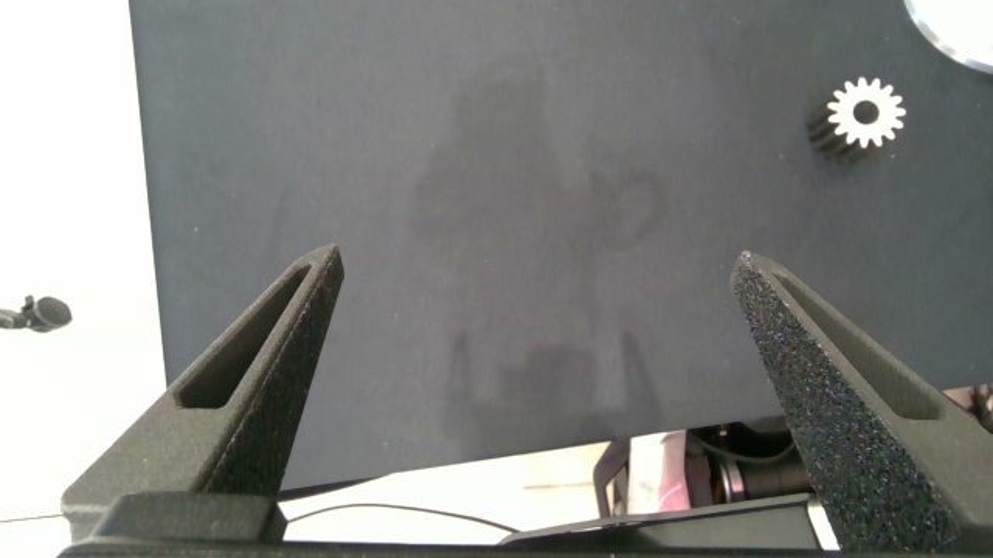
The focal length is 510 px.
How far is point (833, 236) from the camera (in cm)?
31.5
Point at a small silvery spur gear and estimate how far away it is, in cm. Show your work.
Pixel: (857, 121)
Edge pixels: (849, 83), (861, 147)
Size in the image = sqrt((861 - 849)^2 + (147 - 83)^2) = 65 px
Actual size: about 4.0 cm
Depth = focal length * actual size / size in the image = 510 * 4.0 / 65 = 31.4 cm
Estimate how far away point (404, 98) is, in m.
0.350
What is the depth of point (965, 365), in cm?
30.2
